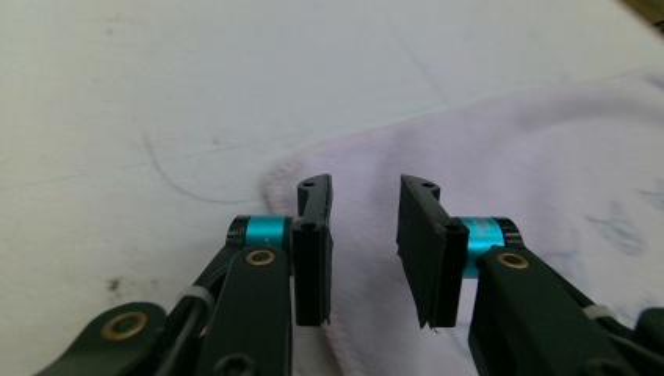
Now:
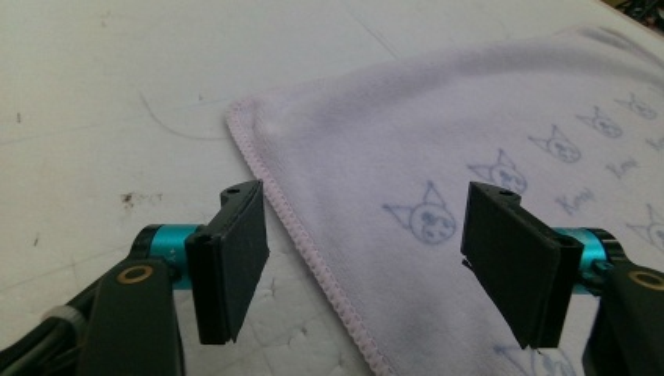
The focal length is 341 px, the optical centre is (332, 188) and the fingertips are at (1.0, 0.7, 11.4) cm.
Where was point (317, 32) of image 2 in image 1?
[357, 59]
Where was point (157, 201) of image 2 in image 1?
[150, 290]
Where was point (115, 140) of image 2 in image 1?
[107, 197]
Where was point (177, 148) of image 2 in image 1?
[182, 213]
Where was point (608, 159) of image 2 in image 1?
out of view
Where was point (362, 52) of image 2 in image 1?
[407, 91]
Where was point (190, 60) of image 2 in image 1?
[207, 87]
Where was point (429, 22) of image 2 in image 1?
[483, 54]
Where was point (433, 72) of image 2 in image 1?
[492, 127]
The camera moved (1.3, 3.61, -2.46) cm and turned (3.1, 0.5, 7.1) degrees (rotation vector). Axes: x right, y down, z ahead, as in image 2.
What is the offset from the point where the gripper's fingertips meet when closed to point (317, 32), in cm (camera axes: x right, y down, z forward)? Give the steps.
In image 1: (357, 59)
Lens distortion: small
Corrected for the turn = (357, 59) rotated by (-3.1, -0.5, -7.1) degrees = (339, 78)
Disparity in y = 78 - 32 = 46 px
Pixels from centre = 78 - 188 = -110 px
Depth = (focal length * move down - pixels from centre * move ahead) / disparity = (341 * 3.61 - (-110) * (-2.46)) / 46 = (1231.01 - 270.6) / 46 = 960.41 / 46 = 20.9 cm
Right of the camera = (x - centre x) * depth / focal length = (317 - 332) * 20.9 / 341 = -0.9 cm
Down from the camera = (y - centre y) * depth / focal length = (32 - 188) * 20.9 / 341 = -9.6 cm
Offset = (right, down, depth) - fingertips = (-0.9, -9.6, 20.9) - (1.0, 0.7, 11.4) = (-1.9, -10.3, 9.5) cm
Would the fingertips close on that exact spot? no
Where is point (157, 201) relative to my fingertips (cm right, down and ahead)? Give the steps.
In image 1: (150, 290)
Lens distortion: small
Corrected for the turn = (150, 290) rotated by (-3.1, -0.5, -7.1) degrees = (158, 334)
Disparity in y = 334 - 201 = 133 px
Pixels from centre = 334 - 188 = 146 px
Depth = (focal length * move down - pixels from centre * move ahead) / disparity = (341 * 3.61 - 146 * (-2.46)) / 133 = (1231.01 - (-359.16)) / 133 = 1590.17 / 133 = 12.0 cm
Right of the camera = (x - centre x) * depth / focal length = (157 - 332) * 12.0 / 341 = -6.2 cm
Down from the camera = (y - centre y) * depth / focal length = (201 - 188) * 12.0 / 341 = 0.5 cm
Offset = (right, down, depth) - fingertips = (-6.2, 0.5, 12.0) - (1.0, 0.7, 11.4) = (-7.2, -0.2, 0.6) cm
Would the fingertips close on that exact spot? no
